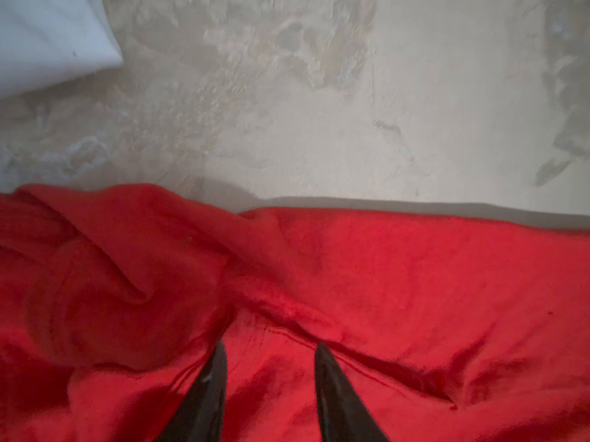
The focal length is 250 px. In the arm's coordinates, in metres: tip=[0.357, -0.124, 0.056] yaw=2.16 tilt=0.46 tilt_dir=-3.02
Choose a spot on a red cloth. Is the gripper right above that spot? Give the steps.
Red cloth: at (474, 321)
Where the gripper would land: (256, 322)
Offset right in the image ≈ 0.151 m
Offset up in the image ≈ -0.021 m
Image right, in the arm's axes = (cos(yaw), sin(yaw)) = (cos(2.16), sin(2.16)) = (-0.556, 0.831)
Image up, in the arm's axes = (-sin(yaw), cos(yaw)) = (-0.831, -0.556)
Move = offset right · image right + offset up · image up = 0.151 · (-0.556, 0.831) + (-0.021) · (-0.831, -0.556) = (-0.067, 0.137) m
New position = tip + move = (0.357, -0.124) + (-0.067, 0.137) = (0.290, 0.013) m
Length of the move = √((-0.067)² + 0.137²) = 0.153 m
Lined up (within 0.02 m)? 0.153 ≥ 0.02, so no
